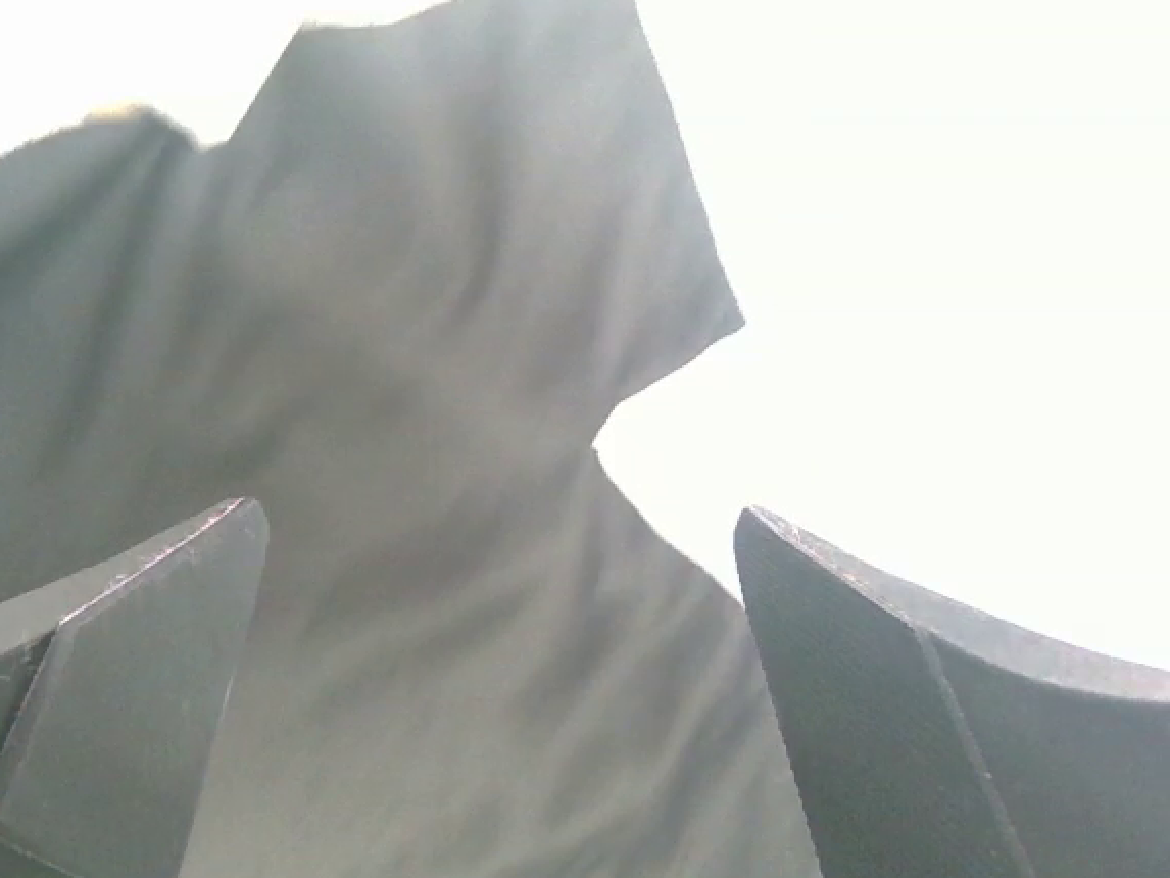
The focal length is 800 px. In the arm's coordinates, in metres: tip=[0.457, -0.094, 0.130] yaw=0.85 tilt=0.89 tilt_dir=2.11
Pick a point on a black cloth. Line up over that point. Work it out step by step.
Black cloth: pixel (374, 315)
Going straight down, the gripper lands at: (375, 467)
Error right in the picture ≈ 0.000 m
Error up in the picture ≈ 0.048 m
Picture right, in the arm's axes = (cos(yaw), sin(yaw)) = (cos(0.85), sin(0.85)) = (0.660, 0.751)
Picture up, in the arm's axes = (-sin(yaw), cos(yaw)) = (-0.751, 0.660)
Move = error right · picture right + error up · picture up = 0.000 · (0.660, 0.751) + 0.048 · (-0.751, 0.660) = (-0.036, 0.032) m
New position = tip + move = (0.457, -0.094) + (-0.036, 0.032) = (0.421, -0.062) m
Length of the move = √((-0.036)² + 0.032²) = 0.048 m
Lined up before moving (within 0.02 m)? 0.048 ≥ 0.02, so no
